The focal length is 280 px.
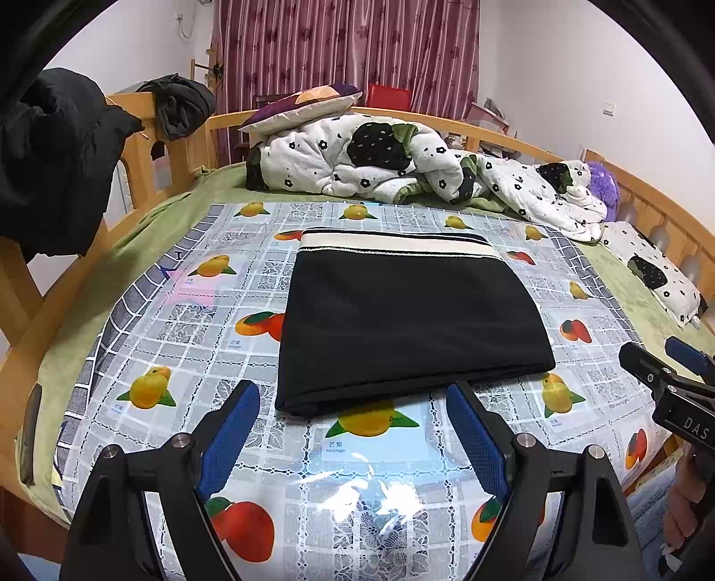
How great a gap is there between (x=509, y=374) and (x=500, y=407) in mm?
42

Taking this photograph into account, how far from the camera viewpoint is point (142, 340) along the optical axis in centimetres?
29.1

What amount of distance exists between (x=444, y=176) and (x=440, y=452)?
65.7 cm

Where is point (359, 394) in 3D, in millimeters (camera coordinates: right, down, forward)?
(6, 74, 237)

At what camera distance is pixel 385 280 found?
1.148 ft

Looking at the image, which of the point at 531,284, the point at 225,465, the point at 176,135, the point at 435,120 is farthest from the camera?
the point at 435,120

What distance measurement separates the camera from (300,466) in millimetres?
204

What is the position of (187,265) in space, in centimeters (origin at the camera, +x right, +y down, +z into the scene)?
(-29.4, -8.1, 42.4)

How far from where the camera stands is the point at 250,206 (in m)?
0.594

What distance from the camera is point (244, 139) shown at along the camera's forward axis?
168.8 centimetres

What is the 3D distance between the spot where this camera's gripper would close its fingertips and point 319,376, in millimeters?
118

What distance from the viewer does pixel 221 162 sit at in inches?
76.07

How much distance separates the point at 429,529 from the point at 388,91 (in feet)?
8.074

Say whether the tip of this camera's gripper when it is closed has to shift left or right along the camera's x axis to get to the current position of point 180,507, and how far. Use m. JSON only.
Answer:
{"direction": "left", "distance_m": 0.041}

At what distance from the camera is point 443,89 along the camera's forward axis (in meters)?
1.785

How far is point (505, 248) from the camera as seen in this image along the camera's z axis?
56.0 cm

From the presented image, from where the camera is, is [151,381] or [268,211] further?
[268,211]

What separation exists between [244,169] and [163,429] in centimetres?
96.9

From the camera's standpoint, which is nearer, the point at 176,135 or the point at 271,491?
the point at 271,491

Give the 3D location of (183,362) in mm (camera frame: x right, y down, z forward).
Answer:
(-201, 61, 278)

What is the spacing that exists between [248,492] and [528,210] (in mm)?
968

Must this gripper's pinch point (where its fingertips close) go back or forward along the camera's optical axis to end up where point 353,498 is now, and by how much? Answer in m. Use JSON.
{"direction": "forward", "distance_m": 0.056}

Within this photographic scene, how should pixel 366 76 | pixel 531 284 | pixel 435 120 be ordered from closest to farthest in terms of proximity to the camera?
pixel 531 284 → pixel 435 120 → pixel 366 76

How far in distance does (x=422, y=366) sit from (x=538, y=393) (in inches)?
6.63

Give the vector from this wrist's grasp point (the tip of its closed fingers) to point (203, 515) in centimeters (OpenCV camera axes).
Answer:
(-3.5, 1.4, -8.6)

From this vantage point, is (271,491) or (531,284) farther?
(531,284)

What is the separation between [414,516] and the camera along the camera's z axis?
0.175 meters
